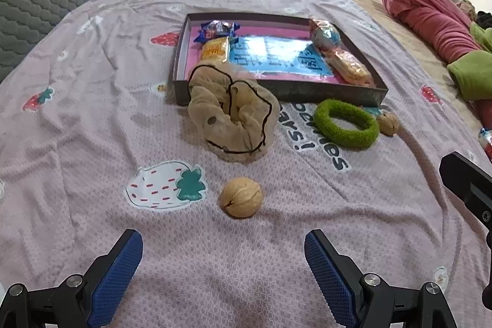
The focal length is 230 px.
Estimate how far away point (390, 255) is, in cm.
15.9
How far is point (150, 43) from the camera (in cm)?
35.6
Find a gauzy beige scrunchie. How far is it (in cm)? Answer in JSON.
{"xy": [232, 112], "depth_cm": 23.7}
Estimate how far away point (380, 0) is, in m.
0.818
